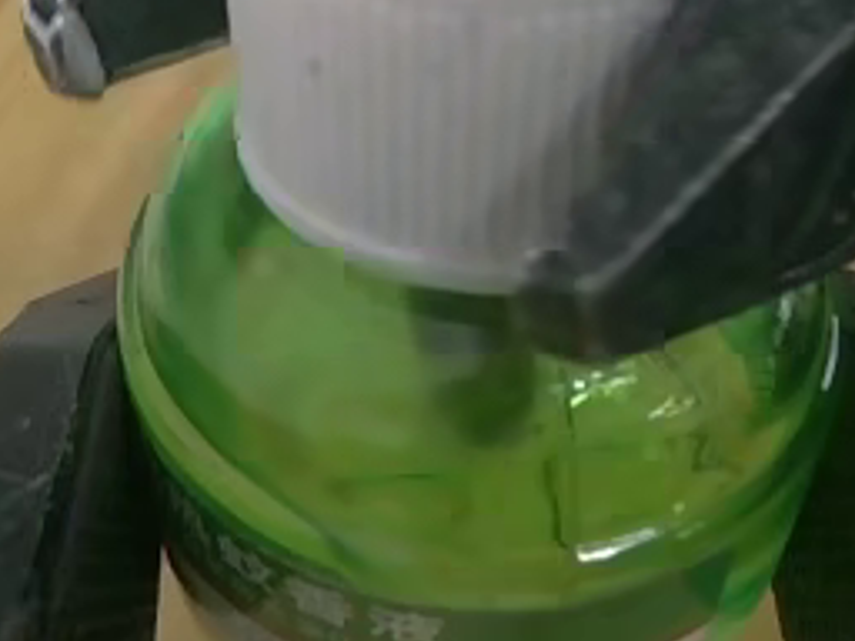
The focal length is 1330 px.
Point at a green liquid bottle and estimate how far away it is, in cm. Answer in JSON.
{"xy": [479, 512], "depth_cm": 6.5}
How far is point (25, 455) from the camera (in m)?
0.067
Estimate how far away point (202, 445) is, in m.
0.069
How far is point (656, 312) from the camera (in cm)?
5.4
